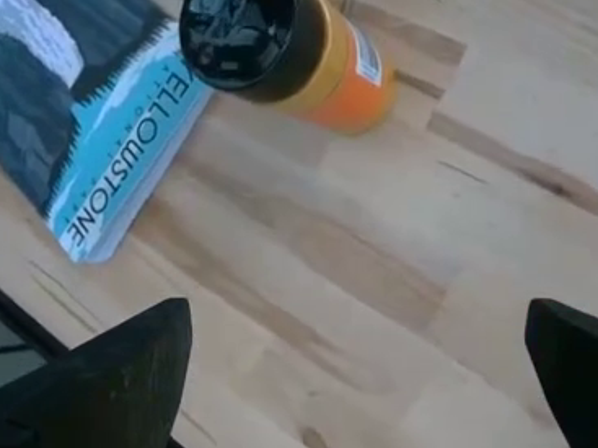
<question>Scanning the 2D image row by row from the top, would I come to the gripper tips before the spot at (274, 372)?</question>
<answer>Yes.</answer>
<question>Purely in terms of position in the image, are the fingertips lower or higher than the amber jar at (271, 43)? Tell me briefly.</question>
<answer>In the image, the fingertips appear lower than the amber jar at (271, 43).</answer>
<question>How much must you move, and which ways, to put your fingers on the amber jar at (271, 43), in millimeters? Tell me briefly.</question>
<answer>24 mm left, 53 mm up and 76 mm forward in the hand's frame.</answer>
